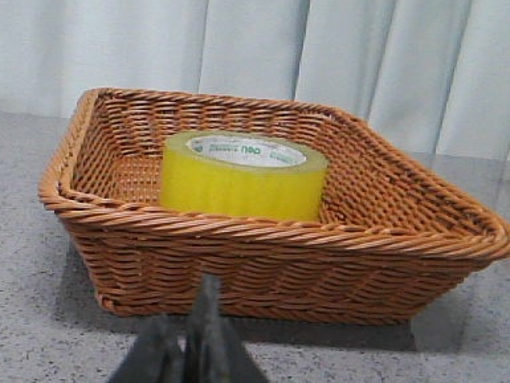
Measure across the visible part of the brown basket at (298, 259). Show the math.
Real size ≈ 23.9 cm
Opposite edges: (39, 199), (499, 215)
Size in pixels = √((499 − 39)² + (215 − 199)²) = 460 px
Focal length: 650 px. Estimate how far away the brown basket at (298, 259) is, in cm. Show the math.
Depth = focal length × real size ÷ size in pixels = 650 × 23.9 ÷ 460 = 33.8 cm
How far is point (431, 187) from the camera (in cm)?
40.7
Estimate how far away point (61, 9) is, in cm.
73.3
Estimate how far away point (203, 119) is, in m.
0.605
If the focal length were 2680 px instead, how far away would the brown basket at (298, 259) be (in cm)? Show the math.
Depth = focal length × real size ÷ size in pixels = 2680 × 23.9 ÷ 460 = 139.2 cm
